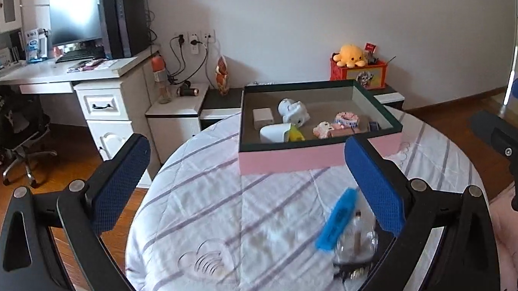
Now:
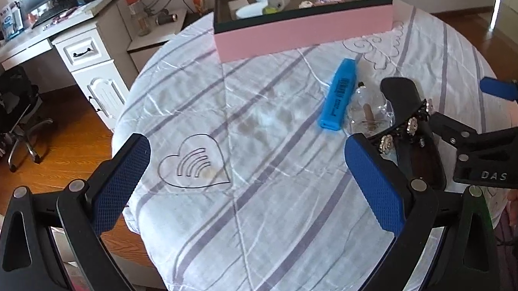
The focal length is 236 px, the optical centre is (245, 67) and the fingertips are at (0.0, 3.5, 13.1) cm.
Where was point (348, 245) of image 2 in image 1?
out of view
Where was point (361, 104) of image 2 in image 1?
[354, 231]
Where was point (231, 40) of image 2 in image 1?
[253, 158]
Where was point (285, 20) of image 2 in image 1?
[303, 147]
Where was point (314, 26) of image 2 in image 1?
[328, 152]
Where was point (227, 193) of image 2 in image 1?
[235, 289]
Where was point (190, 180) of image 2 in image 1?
[205, 275]
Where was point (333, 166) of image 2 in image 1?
[320, 279]
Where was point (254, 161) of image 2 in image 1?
[259, 269]
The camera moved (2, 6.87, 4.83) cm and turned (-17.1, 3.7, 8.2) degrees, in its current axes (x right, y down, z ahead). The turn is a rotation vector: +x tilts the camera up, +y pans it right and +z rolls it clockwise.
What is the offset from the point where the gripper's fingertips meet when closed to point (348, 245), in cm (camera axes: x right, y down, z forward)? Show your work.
Match in image 1: out of view, so can't triangulate
Depth ~ 11.4 cm
Right of the camera ~ 7.0 cm
Down from the camera ~ 12.0 cm
From the fingertips = (right, down, depth) - fingertips = (7.0, 12.0, 11.4) - (0.0, 3.5, 13.1) = (7.0, 8.5, -1.7) cm
Between the fingers? no
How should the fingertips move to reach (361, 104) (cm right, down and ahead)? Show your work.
Match in image 1: (354, 231)
Lens distortion: too large to triangulate
Depth ~ 20.9 cm
Right of the camera ~ 11.4 cm
Down from the camera ~ 3.6 cm
From the fingertips = (right, down, depth) - fingertips = (11.4, 3.6, 20.9) - (0.0, 3.5, 13.1) = (11.4, 0.1, 7.8) cm
Between the fingers? no
